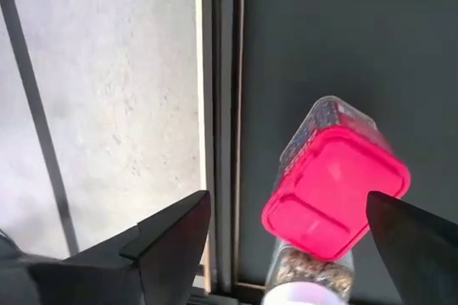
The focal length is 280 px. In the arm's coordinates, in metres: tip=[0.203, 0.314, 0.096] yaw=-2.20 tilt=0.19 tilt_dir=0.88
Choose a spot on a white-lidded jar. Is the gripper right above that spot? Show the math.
White-lidded jar: at (309, 275)
Going straight down, the gripper lands at: (296, 186)
Offset right in the image ≈ 0.009 m
Offset up in the image ≈ -0.046 m
Image right, in the arm's axes = (cos(yaw), sin(yaw)) = (cos(-2.20), sin(-2.20)) = (-0.589, -0.808)
Image up, in the arm's axes = (-sin(yaw), cos(yaw)) = (0.808, -0.589)
Move = offset right × image right + offset up × image up = 0.009 × (-0.589, -0.808) + (-0.046) × (0.808, -0.589) = (-0.042, 0.020) m
Target = tip + move = (0.203, 0.314) + (-0.042, 0.020) = (0.161, 0.334) m
Distance to move = √((-0.042)² + 0.020²) = 0.047 m
Lined up (within 0.02 m)? 0.047 ≥ 0.02, so no
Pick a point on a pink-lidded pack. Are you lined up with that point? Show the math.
Pink-lidded pack: at (336, 193)
Going straight down, the gripper lands at: (296, 186)
Offset right in the image ≈ 0.018 m
Offset up in the image ≈ -0.002 m
Image right, in the arm's axes = (cos(yaw), sin(yaw)) = (cos(-2.20), sin(-2.20)) = (-0.589, -0.808)
Image up, in the arm's axes = (-sin(yaw), cos(yaw)) = (0.808, -0.589)
Move = offset right × image right + offset up × image up = 0.018 × (-0.589, -0.808) + (-0.002) × (0.808, -0.589) = (-0.012, -0.013) m
Target = tip + move = (0.203, 0.314) + (-0.012, -0.013) = (0.191, 0.301) m
Distance to move = √((-0.012)² + (-0.013)²) = 0.018 m
Lined up (within 0.02 m)? 0.018 < 0.02, so yes
